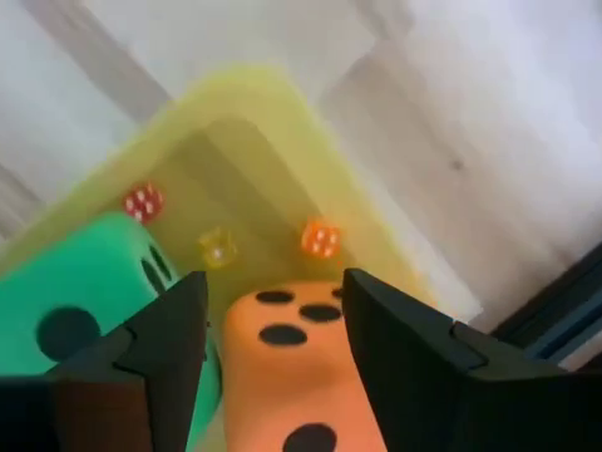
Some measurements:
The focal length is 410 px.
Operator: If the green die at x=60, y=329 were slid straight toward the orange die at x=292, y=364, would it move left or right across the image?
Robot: right
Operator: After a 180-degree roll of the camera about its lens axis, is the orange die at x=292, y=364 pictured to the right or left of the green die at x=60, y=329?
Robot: left
